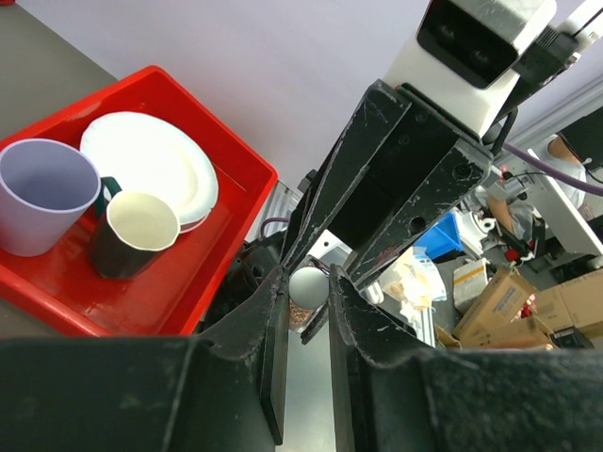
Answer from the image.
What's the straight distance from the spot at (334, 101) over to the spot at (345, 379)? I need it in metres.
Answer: 0.661 metres
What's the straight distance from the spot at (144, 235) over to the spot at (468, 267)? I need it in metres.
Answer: 3.248 metres
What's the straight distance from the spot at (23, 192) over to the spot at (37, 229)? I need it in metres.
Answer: 0.060 metres
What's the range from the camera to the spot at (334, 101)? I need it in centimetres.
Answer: 67.1 centimetres
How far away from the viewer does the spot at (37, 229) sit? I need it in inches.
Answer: 14.5 inches
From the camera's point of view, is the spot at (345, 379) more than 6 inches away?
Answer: no
